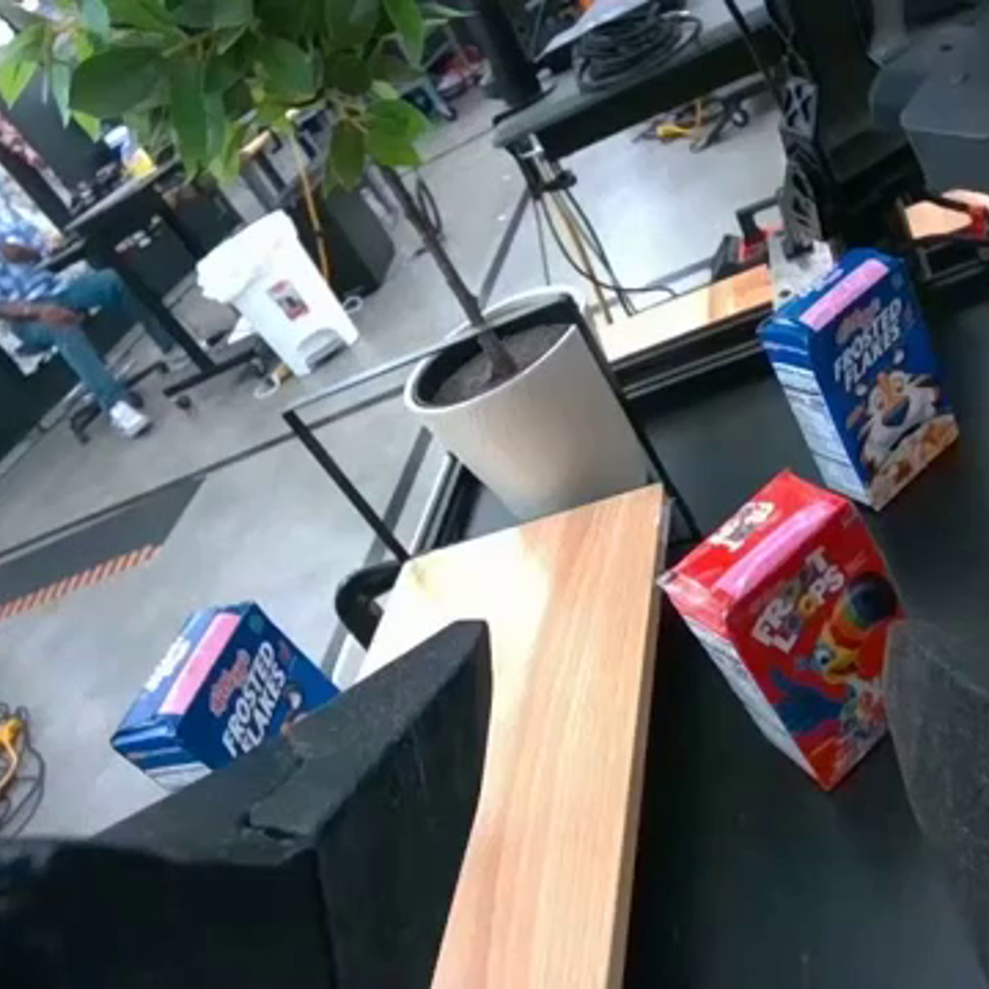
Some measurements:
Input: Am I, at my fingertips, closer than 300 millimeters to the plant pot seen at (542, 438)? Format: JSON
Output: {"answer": false}
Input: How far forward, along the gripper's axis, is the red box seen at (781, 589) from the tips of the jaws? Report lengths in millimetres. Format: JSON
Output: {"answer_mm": 211}
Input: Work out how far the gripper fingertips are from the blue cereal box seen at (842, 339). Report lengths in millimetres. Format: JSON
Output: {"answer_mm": 371}
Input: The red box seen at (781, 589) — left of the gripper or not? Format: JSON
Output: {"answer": false}
